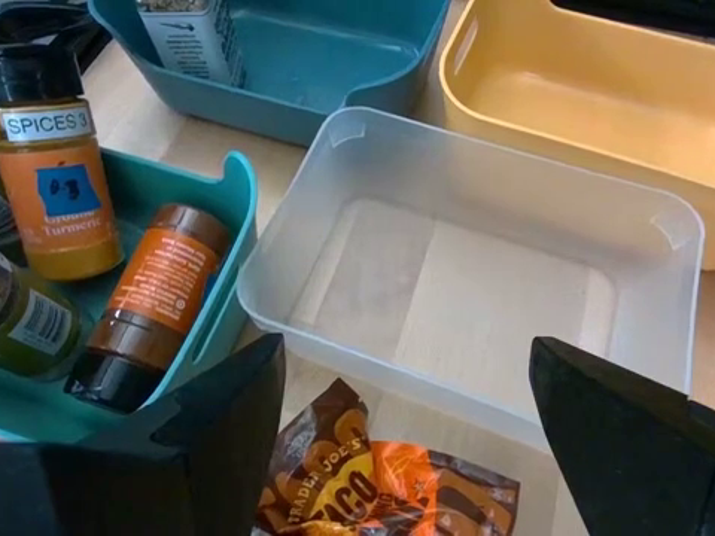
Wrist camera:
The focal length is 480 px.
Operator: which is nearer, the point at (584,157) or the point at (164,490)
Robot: the point at (164,490)
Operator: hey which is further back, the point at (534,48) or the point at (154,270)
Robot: the point at (534,48)
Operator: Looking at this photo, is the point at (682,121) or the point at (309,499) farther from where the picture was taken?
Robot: the point at (682,121)
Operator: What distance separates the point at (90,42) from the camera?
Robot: 36.8 centimeters
